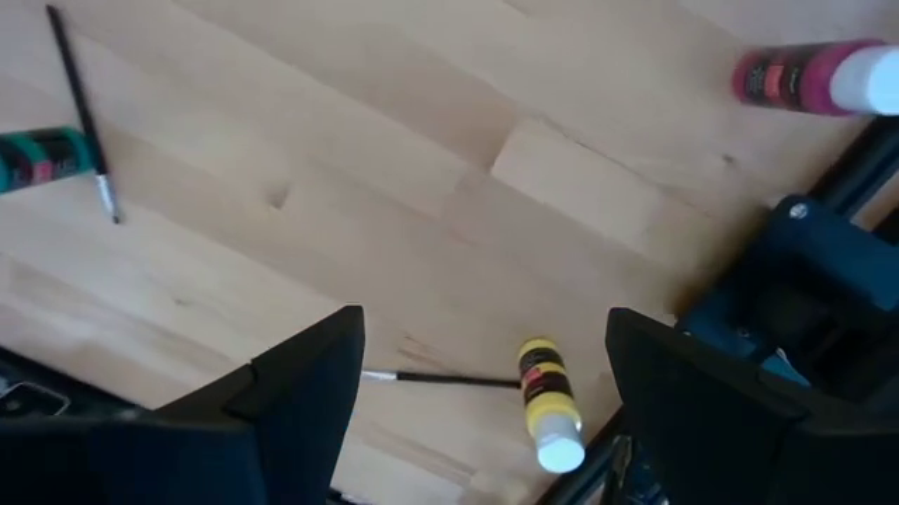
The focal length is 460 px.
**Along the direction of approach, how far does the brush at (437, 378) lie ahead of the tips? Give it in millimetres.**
About 211 millimetres

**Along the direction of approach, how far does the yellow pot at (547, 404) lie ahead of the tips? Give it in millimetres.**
About 138 millimetres

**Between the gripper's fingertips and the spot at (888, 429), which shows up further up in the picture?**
The gripper's fingertips

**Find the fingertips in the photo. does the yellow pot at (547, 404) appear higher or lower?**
Lower

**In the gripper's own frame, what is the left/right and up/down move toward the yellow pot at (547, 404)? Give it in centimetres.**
Right 5.2 centimetres, down 13.6 centimetres

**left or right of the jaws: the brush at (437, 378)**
Left

